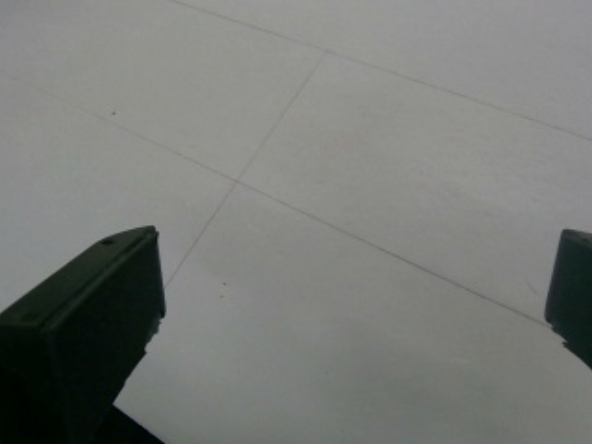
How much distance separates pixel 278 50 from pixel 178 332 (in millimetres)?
162

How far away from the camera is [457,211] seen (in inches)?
7.03

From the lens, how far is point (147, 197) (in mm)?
205

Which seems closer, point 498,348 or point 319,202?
point 498,348

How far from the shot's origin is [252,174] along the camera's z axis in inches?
7.94

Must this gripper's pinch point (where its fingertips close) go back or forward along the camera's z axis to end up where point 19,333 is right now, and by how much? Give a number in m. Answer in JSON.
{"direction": "back", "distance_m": 0.054}

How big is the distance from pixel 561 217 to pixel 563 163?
2.8cm

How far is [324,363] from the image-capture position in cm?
16.3

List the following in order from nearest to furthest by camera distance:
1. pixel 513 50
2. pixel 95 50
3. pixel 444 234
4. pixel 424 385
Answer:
pixel 424 385
pixel 444 234
pixel 513 50
pixel 95 50

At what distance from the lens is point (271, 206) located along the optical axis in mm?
193

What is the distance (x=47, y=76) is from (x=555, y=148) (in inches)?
11.25

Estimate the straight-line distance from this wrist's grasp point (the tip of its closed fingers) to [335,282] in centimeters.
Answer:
6.6

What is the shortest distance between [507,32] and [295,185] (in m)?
0.147

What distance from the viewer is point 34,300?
2.58 inches

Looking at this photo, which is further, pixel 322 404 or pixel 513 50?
pixel 513 50

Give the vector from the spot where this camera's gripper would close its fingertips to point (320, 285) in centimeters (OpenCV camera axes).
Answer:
(-0.3, 2.1, 6.3)

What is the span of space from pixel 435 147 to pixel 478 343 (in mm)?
92

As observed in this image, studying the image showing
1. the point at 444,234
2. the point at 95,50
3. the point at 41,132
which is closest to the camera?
the point at 444,234

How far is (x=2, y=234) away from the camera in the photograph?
0.685 feet

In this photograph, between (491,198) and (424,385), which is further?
(491,198)

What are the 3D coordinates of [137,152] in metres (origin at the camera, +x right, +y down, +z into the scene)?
(-0.084, -0.037, 0.217)

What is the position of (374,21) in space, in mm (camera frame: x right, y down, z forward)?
(46, -117, 230)

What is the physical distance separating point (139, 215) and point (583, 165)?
212 mm

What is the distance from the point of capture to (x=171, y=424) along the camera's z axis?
16.2 cm

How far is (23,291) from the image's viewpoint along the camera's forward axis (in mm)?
194

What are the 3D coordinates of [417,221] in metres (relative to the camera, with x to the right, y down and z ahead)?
(0.055, 0.000, 0.180)

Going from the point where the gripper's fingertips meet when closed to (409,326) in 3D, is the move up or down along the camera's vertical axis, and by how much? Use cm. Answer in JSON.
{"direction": "down", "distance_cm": 3.7}
